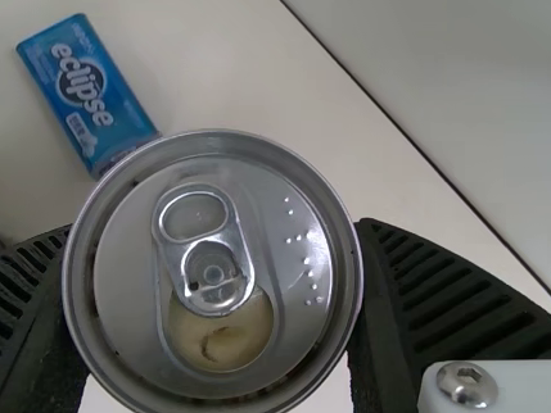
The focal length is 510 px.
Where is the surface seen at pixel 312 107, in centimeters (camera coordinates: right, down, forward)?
(2.0, -5.5, 27.7)

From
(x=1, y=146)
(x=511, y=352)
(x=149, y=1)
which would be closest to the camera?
(x=511, y=352)

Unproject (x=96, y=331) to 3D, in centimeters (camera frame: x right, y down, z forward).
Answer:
(-3.2, 2.2, 8.9)

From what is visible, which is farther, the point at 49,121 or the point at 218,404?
the point at 49,121

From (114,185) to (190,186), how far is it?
1.5 cm

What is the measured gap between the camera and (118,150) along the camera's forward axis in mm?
242

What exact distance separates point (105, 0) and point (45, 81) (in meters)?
0.06

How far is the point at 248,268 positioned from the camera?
0.297 feet

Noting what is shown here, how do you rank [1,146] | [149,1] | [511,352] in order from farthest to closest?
[149,1]
[1,146]
[511,352]

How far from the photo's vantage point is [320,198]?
97 millimetres

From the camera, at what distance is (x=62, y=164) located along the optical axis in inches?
10.11

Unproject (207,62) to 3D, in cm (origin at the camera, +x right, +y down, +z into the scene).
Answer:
(-3.7, -7.9, 27.5)

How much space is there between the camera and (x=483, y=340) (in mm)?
79

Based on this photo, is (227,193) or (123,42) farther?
(123,42)

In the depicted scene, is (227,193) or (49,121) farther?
(49,121)

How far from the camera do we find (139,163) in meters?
0.09

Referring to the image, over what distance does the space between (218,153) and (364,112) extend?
19.8 cm

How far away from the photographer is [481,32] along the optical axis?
225 mm

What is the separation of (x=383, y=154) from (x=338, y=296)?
194mm

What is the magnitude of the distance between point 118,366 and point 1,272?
28 millimetres

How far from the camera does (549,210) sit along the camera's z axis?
0.27 meters

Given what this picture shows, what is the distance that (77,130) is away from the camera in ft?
0.79

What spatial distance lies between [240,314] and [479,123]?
216 millimetres
